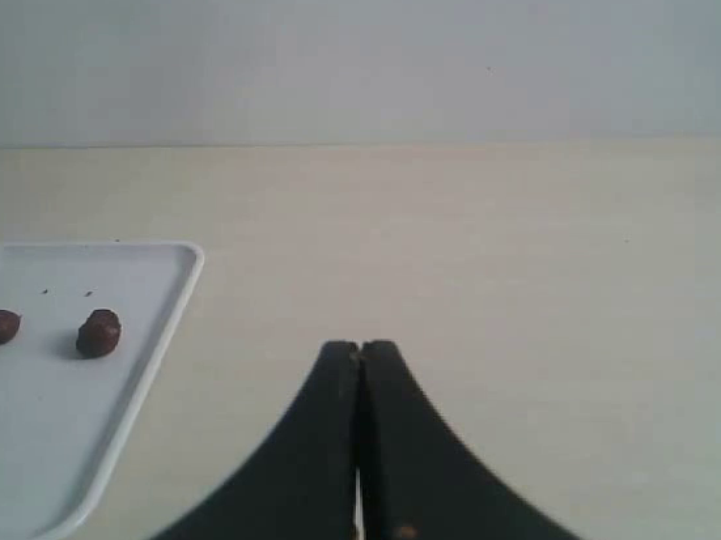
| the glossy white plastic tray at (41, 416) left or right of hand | left |
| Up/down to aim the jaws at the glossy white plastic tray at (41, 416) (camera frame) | down |
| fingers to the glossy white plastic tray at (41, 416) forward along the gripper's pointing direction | 0.208 metres |
